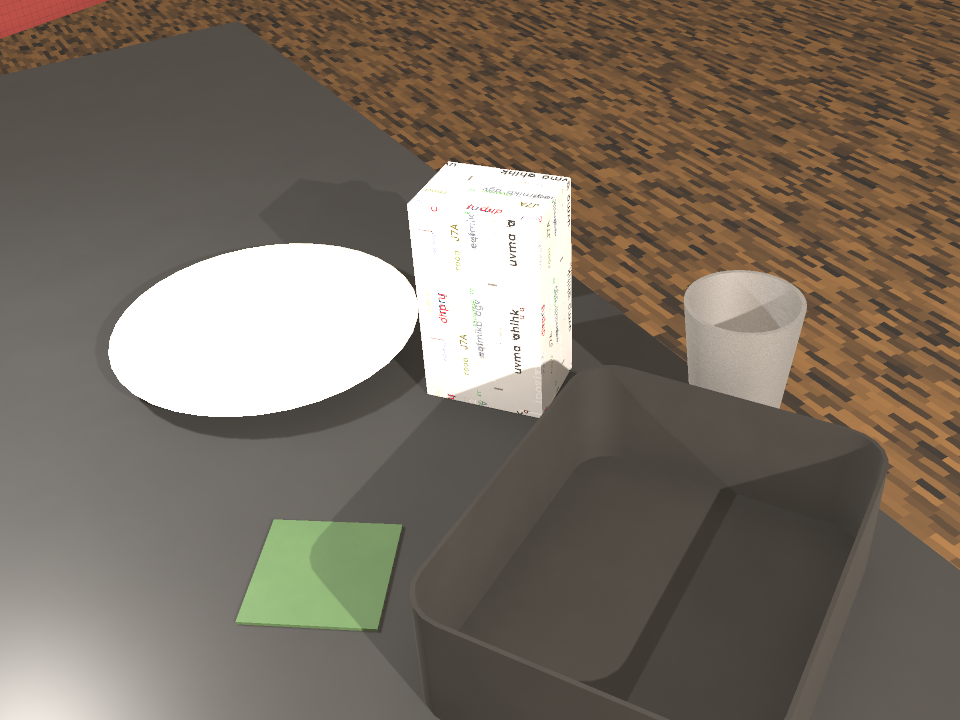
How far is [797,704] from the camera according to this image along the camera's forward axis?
48.5 cm

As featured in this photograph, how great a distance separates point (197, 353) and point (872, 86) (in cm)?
257.3

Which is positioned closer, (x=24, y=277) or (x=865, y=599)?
(x=865, y=599)

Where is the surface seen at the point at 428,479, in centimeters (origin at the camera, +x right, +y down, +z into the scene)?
(-3.5, 8.2, 73.6)

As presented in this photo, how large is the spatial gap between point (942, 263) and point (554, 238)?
1.73m

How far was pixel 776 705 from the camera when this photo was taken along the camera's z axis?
57.2 cm

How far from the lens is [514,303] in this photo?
28.76 inches

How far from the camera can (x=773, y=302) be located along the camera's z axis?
0.72 meters

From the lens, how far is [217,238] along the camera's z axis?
1.03 metres

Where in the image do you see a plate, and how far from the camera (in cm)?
(263, 330), 88.9 cm

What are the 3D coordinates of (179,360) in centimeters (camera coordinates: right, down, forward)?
(-24.0, 0.0, 86.0)

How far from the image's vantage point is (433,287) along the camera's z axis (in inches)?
29.55

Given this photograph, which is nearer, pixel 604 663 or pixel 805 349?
pixel 604 663

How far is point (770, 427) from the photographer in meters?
0.66

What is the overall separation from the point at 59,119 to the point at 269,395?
672mm

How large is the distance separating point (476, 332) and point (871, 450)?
27.5 cm

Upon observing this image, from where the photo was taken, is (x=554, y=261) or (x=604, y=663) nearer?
(x=604, y=663)

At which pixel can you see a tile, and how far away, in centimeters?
(322, 575), 66.7 centimeters

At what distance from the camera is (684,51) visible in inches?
127.87
